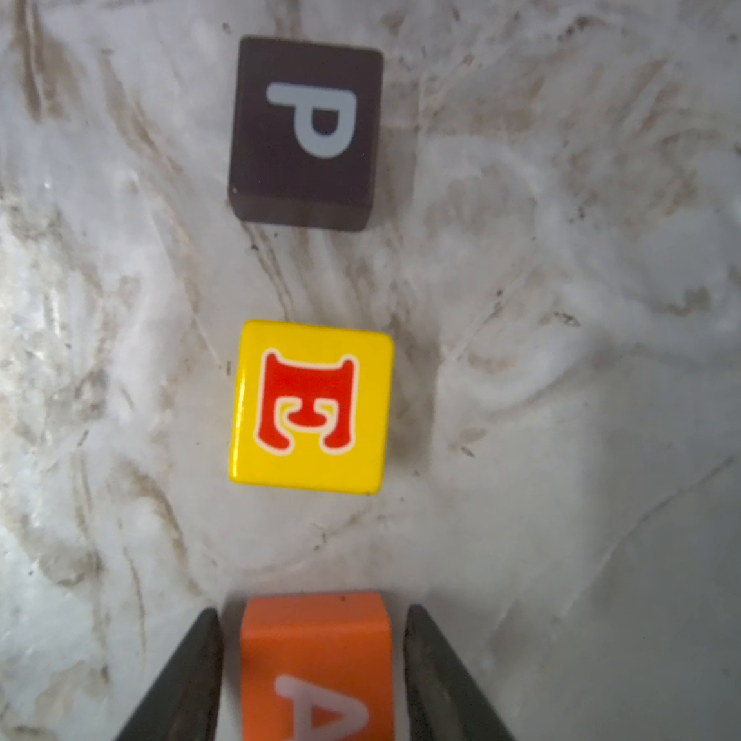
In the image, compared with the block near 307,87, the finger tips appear lower.
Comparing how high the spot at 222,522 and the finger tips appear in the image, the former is higher.
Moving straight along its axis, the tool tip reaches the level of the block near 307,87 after 4 cm.
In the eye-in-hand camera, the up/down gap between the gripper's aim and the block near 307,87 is 10 cm up.
